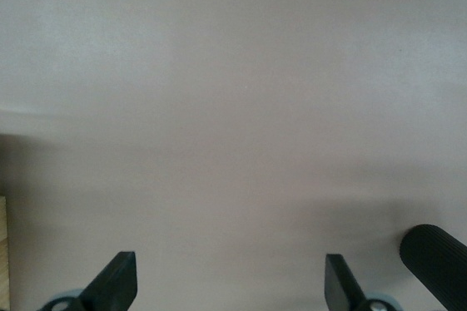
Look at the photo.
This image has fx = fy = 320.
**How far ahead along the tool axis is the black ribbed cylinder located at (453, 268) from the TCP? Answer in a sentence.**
For the fingertips to be even with the black ribbed cylinder located at (453, 268), the arm must advance 277 millimeters.

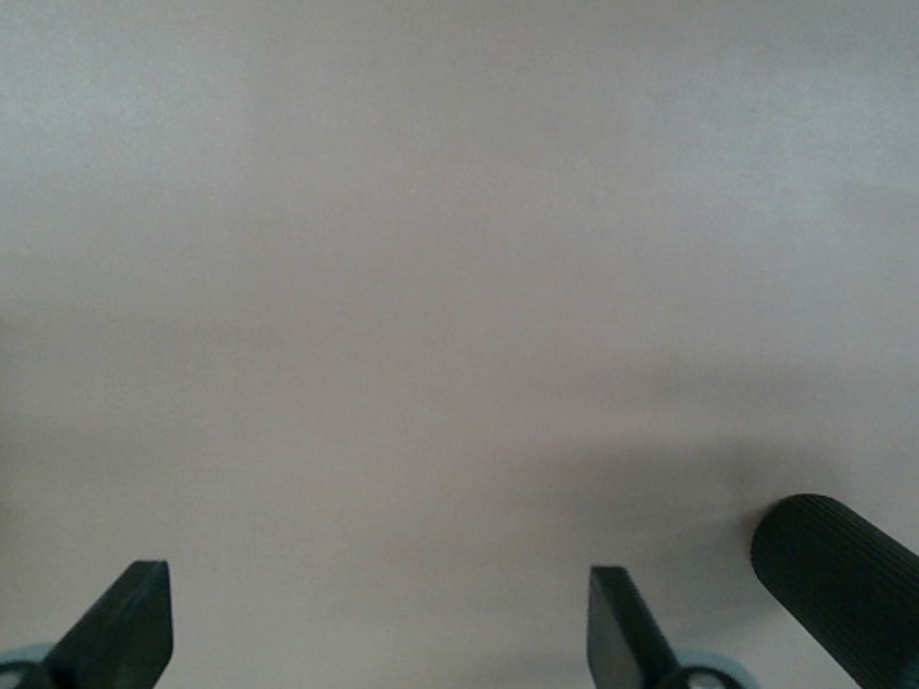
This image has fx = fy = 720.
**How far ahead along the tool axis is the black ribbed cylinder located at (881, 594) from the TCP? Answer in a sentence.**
For the fingertips to be even with the black ribbed cylinder located at (881, 594), the arm must advance 271 millimeters.

